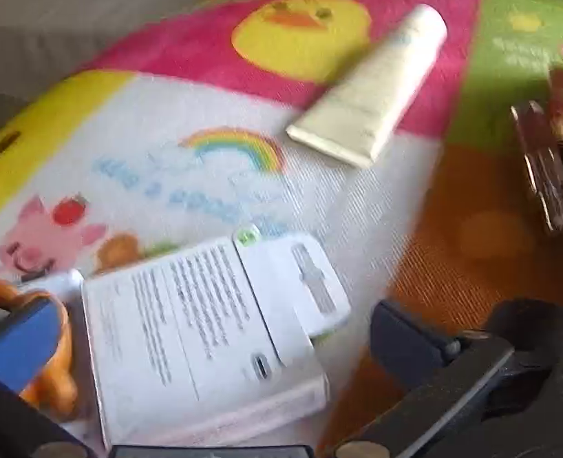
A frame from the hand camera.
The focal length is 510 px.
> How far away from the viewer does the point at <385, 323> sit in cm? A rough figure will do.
12 centimetres
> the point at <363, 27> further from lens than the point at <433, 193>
yep
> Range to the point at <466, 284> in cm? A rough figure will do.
19 centimetres
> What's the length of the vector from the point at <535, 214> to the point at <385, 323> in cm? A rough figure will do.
13 centimetres
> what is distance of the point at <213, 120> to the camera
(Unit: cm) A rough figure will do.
27 centimetres
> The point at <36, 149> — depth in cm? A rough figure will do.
27 centimetres
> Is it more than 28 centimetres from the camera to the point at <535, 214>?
nope
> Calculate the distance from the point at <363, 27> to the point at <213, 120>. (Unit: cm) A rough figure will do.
14 centimetres
